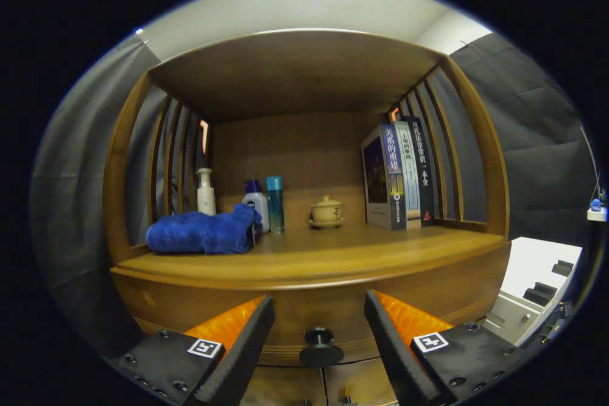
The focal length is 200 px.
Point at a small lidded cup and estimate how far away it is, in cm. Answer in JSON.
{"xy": [326, 210], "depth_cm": 42.8}
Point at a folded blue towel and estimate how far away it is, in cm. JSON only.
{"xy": [201, 232], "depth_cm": 22.6}
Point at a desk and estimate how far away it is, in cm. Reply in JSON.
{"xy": [347, 252], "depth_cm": 23.6}
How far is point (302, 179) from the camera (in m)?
0.50
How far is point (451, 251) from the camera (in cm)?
18.5
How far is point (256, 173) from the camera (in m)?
0.49
